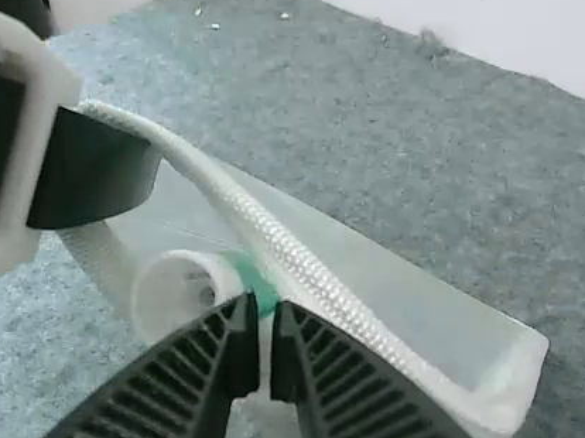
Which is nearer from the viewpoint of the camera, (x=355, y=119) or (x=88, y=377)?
(x=88, y=377)

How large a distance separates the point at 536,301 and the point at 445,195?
99 millimetres

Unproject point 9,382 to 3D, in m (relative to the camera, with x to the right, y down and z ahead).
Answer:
(-0.140, 0.080, 0.326)

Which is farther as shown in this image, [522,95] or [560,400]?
[522,95]

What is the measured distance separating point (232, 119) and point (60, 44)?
233 millimetres

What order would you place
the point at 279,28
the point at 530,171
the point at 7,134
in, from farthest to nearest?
the point at 279,28, the point at 530,171, the point at 7,134

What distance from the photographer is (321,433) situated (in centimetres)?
9.3

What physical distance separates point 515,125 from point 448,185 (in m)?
0.09

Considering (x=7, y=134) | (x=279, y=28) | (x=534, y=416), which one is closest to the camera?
(x=7, y=134)

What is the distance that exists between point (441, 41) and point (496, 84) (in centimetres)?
9.4

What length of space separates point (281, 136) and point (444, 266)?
16.4 cm

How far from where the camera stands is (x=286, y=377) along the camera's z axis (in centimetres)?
12.0

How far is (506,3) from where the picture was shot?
1.671 ft

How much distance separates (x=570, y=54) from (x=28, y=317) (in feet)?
1.41

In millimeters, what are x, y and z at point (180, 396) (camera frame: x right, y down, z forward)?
(-17, 27, 99)

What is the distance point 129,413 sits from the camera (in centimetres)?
9.3

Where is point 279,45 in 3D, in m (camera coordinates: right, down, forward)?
(-0.012, -0.157, 0.570)

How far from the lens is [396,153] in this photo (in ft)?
1.47

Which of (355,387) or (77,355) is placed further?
(77,355)

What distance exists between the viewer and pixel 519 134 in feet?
1.49

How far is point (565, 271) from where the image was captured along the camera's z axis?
35.6 cm

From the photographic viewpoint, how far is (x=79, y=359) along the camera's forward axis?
12.96 inches

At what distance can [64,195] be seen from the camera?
15.6 centimetres
